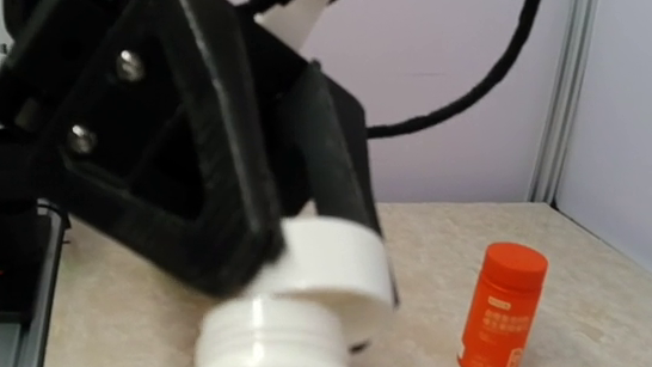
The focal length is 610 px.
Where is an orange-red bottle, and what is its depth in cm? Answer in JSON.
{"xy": [512, 276], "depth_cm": 44.1}
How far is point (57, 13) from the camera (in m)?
0.146
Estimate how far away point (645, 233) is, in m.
0.756
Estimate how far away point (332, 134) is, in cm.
14.6
